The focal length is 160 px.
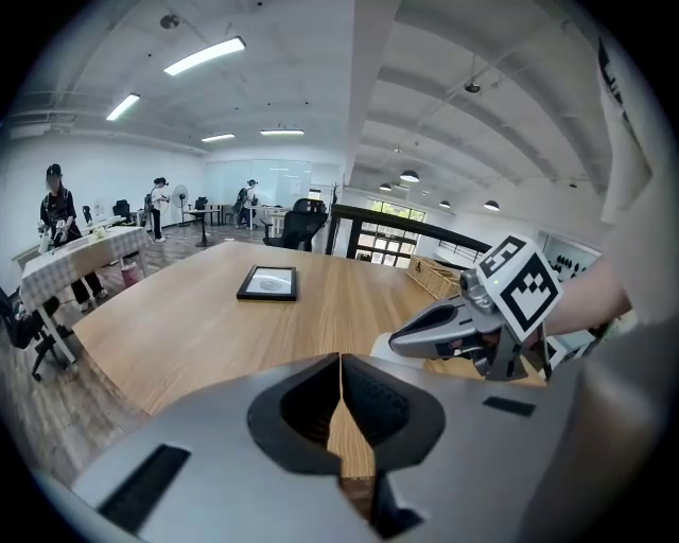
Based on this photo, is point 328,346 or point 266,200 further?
point 266,200

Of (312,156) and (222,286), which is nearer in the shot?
(222,286)

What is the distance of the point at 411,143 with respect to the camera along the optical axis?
4.189 m

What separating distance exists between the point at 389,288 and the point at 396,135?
5.743 metres

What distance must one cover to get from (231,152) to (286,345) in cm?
729.9

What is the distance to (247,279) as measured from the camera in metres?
0.453

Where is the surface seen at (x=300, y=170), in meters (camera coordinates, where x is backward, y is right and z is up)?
(-4.951, -1.341, 3.624)

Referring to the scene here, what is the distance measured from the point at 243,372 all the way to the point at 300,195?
19.700ft

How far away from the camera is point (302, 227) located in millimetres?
1712

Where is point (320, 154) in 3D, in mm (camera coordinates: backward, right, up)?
(-4689, -620, 4066)

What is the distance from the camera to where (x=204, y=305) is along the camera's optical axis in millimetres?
323

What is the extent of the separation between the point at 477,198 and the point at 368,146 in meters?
5.152

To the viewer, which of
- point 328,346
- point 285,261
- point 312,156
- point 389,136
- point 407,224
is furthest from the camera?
point 312,156

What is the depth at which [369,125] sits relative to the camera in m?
3.748

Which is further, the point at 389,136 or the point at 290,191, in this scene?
the point at 290,191

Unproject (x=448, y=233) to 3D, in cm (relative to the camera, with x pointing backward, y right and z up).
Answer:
(-103.3, 80.3, 29.5)

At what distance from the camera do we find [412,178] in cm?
388.9

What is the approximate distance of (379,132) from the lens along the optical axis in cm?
397.6

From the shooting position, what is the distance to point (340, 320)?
1.265 ft

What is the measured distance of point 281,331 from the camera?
0.316m

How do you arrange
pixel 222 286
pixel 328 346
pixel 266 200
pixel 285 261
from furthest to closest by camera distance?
pixel 266 200, pixel 285 261, pixel 222 286, pixel 328 346

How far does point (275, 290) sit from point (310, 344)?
20.6 cm

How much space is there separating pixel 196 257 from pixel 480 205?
28.317 ft
